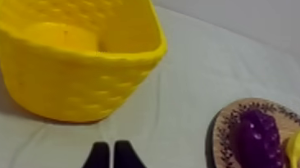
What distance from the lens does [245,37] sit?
0.81 m

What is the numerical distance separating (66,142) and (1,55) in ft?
0.39

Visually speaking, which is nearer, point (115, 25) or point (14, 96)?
point (14, 96)

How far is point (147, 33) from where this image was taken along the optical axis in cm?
39.0

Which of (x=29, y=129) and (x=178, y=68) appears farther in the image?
(x=178, y=68)

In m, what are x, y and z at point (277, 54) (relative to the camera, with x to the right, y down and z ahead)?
(0.346, -0.081, 0.806)

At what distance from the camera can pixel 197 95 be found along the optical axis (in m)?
0.51

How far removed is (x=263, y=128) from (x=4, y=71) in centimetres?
33.0

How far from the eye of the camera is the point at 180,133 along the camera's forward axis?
41.8 centimetres

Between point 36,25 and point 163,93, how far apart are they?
0.22 m

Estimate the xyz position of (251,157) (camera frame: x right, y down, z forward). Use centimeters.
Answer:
(13.6, 9.5, 39.6)

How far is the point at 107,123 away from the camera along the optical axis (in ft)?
1.26

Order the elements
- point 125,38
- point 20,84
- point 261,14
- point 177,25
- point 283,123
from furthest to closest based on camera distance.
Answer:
point 261,14, point 177,25, point 283,123, point 125,38, point 20,84

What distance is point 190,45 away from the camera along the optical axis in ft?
2.10

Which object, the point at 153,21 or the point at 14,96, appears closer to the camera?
the point at 14,96

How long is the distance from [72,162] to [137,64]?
12.1 centimetres

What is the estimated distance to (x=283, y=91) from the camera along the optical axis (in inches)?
25.19

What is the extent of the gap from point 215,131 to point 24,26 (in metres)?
0.32

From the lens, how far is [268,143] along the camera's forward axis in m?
0.39

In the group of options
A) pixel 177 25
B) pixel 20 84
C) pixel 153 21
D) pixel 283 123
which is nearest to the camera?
pixel 20 84

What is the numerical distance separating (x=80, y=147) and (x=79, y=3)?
0.817 ft

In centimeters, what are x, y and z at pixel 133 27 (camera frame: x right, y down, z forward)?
(-2.3, -7.9, 44.2)

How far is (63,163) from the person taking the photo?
0.31 m
